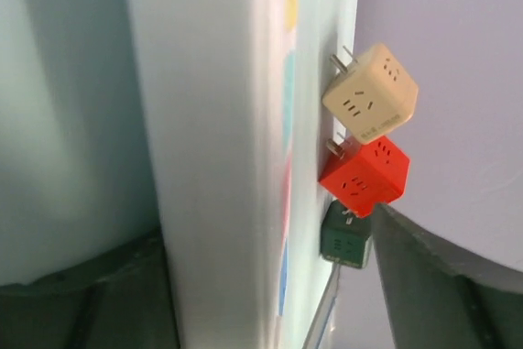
[request] in the photo, does the green cube @ x=345, y=238 have to go down or up to get to the beige cube @ x=371, y=95?
Options: up | down
[reply] up
[request] In screen terms, is the red cube @ x=366, y=179 up or down from the green cube @ x=345, y=238?
Options: up | down
[reply] up
[request] Would the red cube @ x=366, y=179 be to the right of the fingers in this picture?
Options: No | Yes
[reply] Yes
[request] i'm wondering: would 20 cm forward take the fingertips past the green cube @ x=345, y=238?
Options: No | Yes
[reply] Yes
